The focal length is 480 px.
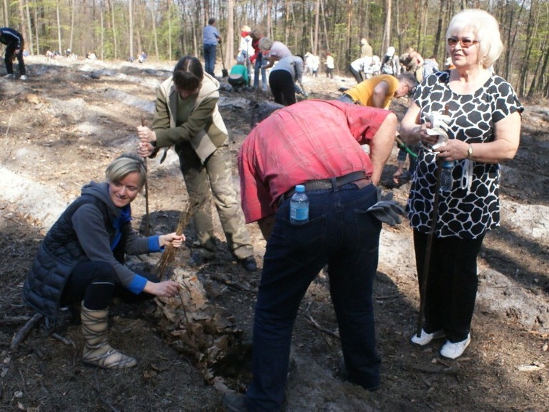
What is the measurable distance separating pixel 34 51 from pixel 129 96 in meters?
40.8

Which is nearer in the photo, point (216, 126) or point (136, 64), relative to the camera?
point (216, 126)

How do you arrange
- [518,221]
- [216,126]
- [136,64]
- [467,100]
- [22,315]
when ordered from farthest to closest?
1. [136,64]
2. [518,221]
3. [216,126]
4. [22,315]
5. [467,100]

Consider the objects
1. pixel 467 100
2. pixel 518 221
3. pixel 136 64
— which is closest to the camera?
pixel 467 100

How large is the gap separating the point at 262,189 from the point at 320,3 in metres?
38.5

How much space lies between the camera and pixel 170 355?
10.2 ft

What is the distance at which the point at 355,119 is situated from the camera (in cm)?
248

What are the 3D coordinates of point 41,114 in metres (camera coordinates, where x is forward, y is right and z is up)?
(9.36, -4.51, 1.77)

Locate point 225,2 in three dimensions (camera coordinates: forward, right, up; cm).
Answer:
(4235, -429, 1792)

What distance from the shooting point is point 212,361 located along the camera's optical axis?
3.10 metres

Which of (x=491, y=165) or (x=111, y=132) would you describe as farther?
(x=111, y=132)

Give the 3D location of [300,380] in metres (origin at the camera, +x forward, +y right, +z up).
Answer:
(2.93, 0.16, -1.07)

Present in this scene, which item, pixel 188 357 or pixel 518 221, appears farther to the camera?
pixel 518 221

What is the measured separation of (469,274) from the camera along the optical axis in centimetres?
305

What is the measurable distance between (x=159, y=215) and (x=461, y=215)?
3661mm

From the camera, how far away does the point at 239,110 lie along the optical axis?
10763 millimetres

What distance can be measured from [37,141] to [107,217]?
20.1 ft

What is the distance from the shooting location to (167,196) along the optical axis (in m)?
6.19

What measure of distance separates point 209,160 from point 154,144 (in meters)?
0.56

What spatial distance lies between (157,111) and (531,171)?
692 centimetres

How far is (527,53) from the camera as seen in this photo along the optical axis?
100 feet

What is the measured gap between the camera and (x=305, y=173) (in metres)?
2.24

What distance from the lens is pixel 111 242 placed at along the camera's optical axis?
3100mm
